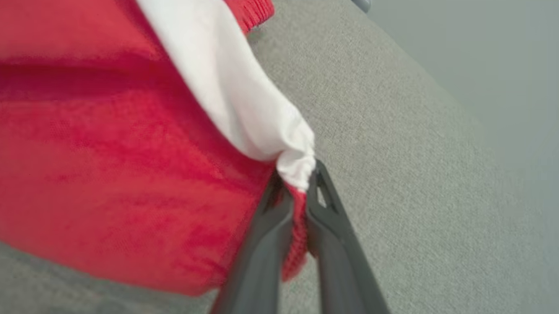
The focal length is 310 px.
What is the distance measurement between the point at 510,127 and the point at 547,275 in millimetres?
428

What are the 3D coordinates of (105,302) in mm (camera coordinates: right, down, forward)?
(-68, 57, 121)

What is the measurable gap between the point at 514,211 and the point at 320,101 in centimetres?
24.7

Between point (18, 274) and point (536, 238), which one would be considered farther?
point (536, 238)

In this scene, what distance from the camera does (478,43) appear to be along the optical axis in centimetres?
53.9

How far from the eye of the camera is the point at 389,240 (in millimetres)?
200

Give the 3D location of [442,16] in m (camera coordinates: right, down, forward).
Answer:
(0.301, -0.257, 0.537)

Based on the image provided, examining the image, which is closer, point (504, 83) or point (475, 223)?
point (475, 223)

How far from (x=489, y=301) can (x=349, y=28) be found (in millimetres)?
255

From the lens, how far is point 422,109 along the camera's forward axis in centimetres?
28.2

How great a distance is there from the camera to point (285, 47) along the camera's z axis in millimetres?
215

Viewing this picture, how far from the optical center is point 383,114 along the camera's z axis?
0.245 meters

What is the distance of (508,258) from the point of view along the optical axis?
266 millimetres

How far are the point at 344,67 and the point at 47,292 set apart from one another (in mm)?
224

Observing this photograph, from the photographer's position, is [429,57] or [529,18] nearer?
[529,18]

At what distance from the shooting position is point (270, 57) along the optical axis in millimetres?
204

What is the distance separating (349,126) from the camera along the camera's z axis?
0.715 feet

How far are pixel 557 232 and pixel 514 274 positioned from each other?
0.488 ft

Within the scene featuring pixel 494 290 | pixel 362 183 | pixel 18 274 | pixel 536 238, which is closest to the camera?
pixel 18 274

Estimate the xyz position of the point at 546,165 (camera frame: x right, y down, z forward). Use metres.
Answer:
(0.583, 0.020, 0.637)

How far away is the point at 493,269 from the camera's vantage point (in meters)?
0.249

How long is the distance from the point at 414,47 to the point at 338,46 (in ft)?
1.436

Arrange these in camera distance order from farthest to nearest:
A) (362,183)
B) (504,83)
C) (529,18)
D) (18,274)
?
(504,83)
(529,18)
(362,183)
(18,274)
